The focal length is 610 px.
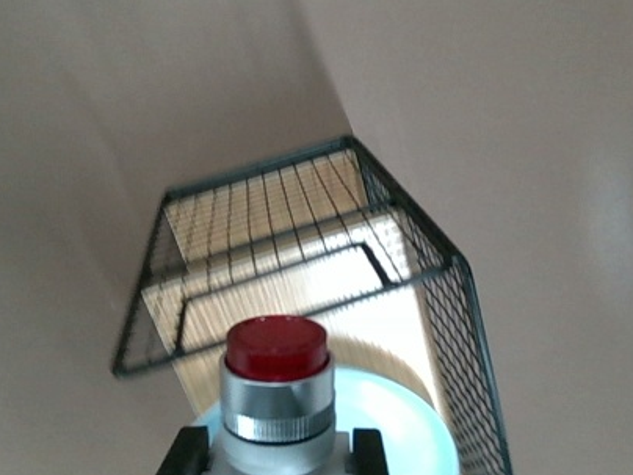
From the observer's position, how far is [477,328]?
0.267 metres

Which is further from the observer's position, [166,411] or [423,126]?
[166,411]

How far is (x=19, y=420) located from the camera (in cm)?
53.1

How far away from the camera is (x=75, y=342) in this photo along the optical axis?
0.513 metres

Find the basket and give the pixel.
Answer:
(459, 340)

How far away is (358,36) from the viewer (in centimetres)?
45.6

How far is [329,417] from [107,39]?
1.242 feet

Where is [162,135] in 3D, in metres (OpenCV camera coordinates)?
(-0.117, -0.077, 0.462)

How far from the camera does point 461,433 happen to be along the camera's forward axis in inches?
15.16

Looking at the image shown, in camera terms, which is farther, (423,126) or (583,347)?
(583,347)

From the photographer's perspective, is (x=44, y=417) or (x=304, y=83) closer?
(x=304, y=83)

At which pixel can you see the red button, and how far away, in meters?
(276, 387), 0.129 meters

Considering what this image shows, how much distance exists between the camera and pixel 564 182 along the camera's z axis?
51.9 centimetres

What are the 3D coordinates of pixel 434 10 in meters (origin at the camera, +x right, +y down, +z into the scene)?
(0.088, -0.169, 0.456)

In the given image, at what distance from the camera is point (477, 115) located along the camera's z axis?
19.24 inches

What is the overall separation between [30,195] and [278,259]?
251 mm

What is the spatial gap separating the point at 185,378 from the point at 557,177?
0.350 metres

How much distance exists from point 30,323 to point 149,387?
0.376 ft

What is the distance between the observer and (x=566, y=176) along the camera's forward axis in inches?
20.35
